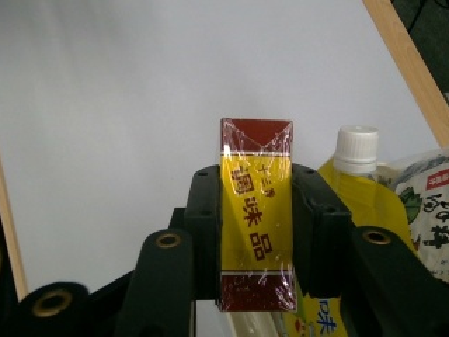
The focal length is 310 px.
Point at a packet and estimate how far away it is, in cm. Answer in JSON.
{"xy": [257, 230], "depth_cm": 9.3}
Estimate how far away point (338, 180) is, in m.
0.161
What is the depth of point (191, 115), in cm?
35.3
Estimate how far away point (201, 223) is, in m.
0.074
